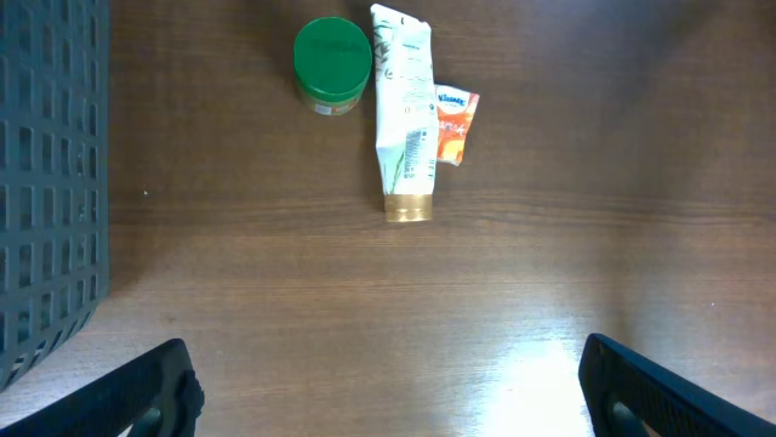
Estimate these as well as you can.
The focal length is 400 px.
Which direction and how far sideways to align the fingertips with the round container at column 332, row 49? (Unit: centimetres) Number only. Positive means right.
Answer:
-5
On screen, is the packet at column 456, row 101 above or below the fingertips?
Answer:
above
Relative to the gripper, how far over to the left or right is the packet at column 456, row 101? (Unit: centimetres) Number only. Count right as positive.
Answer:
7
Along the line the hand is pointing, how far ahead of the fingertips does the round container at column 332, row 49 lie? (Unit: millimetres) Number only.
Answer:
287
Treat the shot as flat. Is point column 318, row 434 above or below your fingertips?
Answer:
below
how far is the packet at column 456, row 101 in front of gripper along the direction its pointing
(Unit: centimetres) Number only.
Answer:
35
